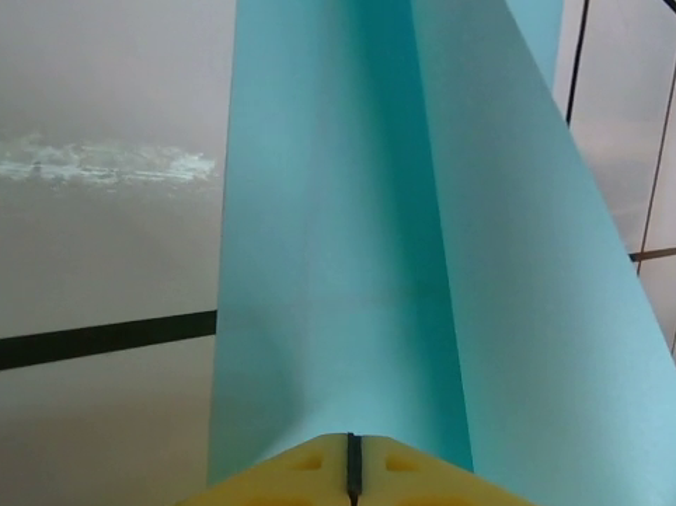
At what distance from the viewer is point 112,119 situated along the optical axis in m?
0.07

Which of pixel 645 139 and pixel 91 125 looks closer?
pixel 91 125

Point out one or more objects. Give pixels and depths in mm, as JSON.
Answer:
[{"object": "paper", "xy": [363, 202], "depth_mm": 105}]

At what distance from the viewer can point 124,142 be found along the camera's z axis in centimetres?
7.1

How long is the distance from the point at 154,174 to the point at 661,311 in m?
0.29

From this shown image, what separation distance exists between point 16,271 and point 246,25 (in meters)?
0.04

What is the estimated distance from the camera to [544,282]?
0.09 meters

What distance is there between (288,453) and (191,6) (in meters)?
0.06

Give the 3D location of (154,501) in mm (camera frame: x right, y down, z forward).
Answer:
(-28, 38, 84)

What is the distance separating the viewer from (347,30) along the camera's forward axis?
9.5 cm

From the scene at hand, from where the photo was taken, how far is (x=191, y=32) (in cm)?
7.5

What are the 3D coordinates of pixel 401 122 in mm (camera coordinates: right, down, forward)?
(12, -25, 109)

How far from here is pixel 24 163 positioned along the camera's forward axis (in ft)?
0.21

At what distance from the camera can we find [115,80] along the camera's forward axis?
69 millimetres

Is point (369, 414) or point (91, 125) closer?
point (91, 125)

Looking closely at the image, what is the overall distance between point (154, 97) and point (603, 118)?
0.519ft

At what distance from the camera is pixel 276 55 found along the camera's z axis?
3.37 inches

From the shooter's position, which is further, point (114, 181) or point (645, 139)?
point (645, 139)
